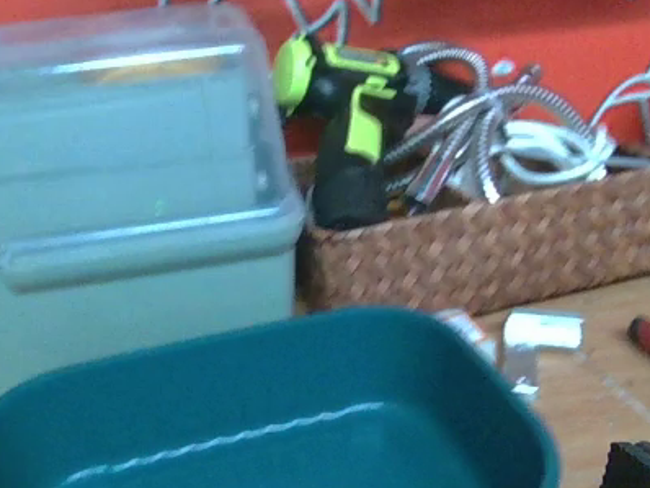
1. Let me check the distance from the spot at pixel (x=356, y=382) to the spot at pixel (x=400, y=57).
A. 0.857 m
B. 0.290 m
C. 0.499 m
B
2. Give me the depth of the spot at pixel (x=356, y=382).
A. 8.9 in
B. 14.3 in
B
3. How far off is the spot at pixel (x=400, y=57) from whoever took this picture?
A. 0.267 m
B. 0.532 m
B
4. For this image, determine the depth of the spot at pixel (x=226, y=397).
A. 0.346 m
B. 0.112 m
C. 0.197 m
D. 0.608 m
A
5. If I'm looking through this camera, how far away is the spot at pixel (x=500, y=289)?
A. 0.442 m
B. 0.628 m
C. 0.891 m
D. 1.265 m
A
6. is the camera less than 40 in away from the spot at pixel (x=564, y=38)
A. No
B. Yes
B
